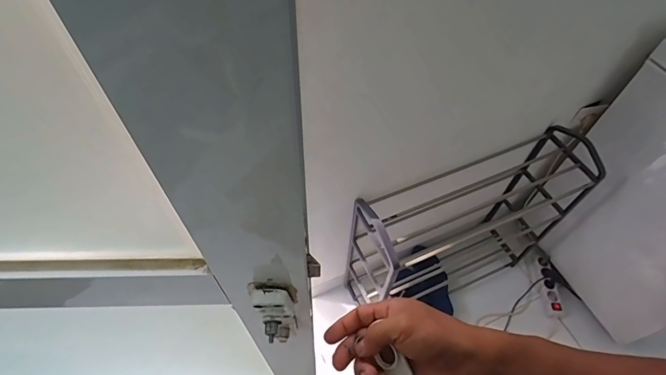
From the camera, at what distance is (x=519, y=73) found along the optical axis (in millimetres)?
1192

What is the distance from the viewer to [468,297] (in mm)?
1418

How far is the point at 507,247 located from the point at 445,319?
4.078 ft

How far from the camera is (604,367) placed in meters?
0.326

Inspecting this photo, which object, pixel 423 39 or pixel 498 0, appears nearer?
pixel 498 0

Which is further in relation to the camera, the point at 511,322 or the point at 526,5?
the point at 511,322

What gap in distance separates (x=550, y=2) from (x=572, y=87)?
0.805ft

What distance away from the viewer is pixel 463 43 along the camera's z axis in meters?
1.366

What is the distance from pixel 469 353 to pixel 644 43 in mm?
860

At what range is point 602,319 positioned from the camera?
1.330 m

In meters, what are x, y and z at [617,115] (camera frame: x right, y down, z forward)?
(0.747, -0.188, 1.016)

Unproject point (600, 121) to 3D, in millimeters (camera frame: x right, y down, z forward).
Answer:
(738, -183, 1066)

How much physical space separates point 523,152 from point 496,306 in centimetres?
60.9

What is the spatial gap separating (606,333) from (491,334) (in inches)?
52.15

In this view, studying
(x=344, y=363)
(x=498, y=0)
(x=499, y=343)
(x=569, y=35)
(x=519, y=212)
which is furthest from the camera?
(x=519, y=212)

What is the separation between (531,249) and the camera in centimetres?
142.1

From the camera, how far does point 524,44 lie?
3.672 feet

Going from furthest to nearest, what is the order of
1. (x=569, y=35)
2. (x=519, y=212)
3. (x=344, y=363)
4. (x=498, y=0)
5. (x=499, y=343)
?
(x=519, y=212) > (x=498, y=0) > (x=569, y=35) > (x=344, y=363) > (x=499, y=343)

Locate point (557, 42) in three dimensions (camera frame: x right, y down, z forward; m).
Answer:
(0.588, -0.378, 1.011)

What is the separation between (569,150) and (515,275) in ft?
1.895

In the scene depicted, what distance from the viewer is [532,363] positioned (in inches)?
12.74

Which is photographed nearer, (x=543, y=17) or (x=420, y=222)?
(x=543, y=17)

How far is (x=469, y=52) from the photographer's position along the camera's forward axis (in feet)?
4.458
